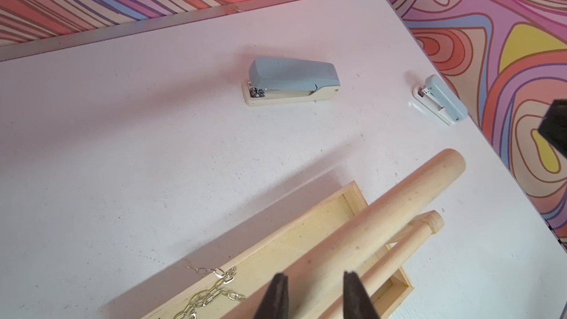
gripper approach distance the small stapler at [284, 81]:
30.7 centimeters.
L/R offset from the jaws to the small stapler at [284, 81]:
4.0 centimeters left.
